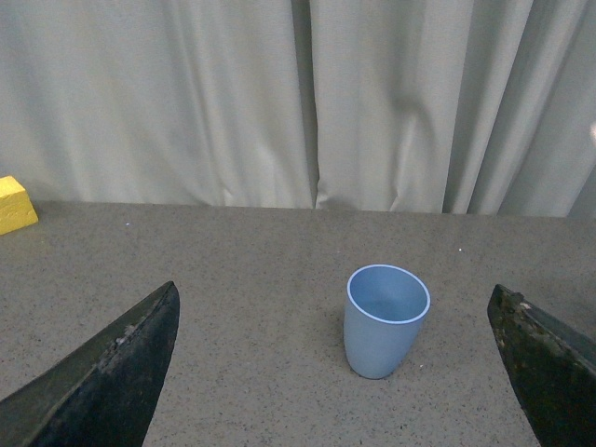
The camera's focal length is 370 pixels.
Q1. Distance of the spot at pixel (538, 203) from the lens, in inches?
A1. I'd say 27 inches.

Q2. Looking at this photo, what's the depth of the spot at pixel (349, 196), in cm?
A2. Estimated at 65 centimeters.

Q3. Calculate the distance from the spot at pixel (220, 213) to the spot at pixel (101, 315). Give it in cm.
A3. Looks like 27 centimeters.

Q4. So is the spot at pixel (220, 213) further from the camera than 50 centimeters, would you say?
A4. yep

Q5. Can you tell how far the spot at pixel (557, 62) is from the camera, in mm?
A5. It's roughly 542 millimeters from the lens.

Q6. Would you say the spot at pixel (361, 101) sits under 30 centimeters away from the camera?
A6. nope

